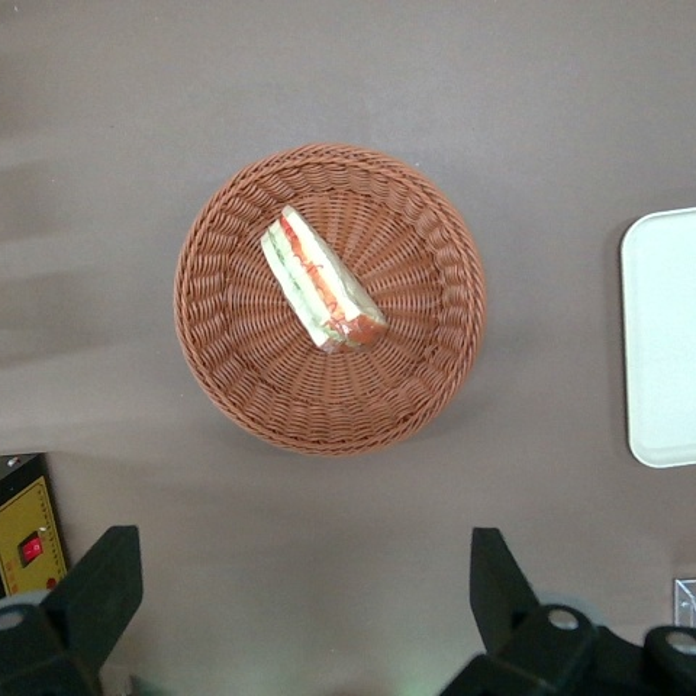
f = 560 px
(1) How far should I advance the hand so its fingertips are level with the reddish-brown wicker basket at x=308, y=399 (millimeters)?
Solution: 422 mm in the pointing direction.
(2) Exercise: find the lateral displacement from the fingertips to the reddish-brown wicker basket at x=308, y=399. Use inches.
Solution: From here, 1.2 in to the left.
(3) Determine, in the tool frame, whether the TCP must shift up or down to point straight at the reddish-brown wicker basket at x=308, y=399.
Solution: You'd move down.
